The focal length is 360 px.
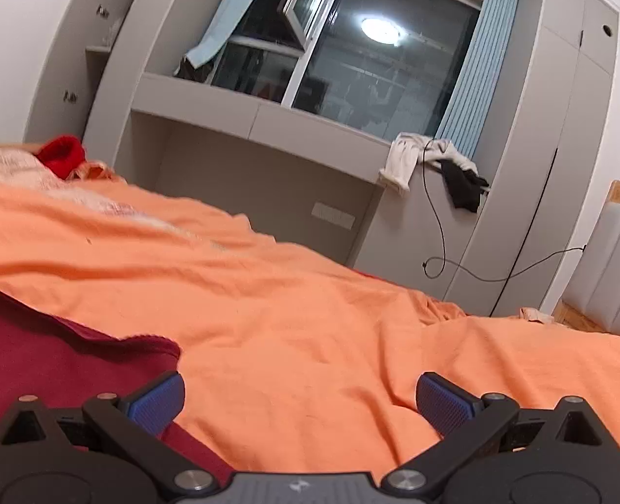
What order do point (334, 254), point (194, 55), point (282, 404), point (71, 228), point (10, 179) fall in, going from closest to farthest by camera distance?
1. point (282, 404)
2. point (71, 228)
3. point (10, 179)
4. point (194, 55)
5. point (334, 254)

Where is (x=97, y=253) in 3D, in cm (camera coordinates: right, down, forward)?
(-25.3, -0.3, 38.1)

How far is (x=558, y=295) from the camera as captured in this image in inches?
60.78

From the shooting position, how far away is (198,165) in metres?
2.220

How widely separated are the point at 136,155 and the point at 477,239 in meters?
1.884

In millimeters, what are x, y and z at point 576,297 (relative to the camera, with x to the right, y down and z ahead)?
(955, 136, 1031)

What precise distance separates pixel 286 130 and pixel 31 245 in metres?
1.416

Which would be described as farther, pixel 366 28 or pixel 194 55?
pixel 366 28

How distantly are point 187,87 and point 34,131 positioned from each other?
3.164 ft

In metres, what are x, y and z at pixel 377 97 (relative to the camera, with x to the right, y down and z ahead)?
(0.465, -1.083, 2.335)

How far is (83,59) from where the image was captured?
166.0 cm

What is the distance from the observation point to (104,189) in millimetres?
1026

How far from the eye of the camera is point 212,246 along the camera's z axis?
539 mm

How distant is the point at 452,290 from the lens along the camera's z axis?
64.19 inches

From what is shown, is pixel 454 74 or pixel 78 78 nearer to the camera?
pixel 78 78

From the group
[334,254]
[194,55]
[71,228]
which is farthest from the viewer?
[334,254]

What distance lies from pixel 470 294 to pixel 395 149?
769mm

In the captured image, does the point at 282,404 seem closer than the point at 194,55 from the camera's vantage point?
Yes

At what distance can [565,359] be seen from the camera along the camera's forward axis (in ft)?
1.051

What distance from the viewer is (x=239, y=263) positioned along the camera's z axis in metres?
0.499

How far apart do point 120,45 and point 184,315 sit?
1982mm

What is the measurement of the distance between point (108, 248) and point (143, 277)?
9.3 cm

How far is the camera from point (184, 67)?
1756 mm
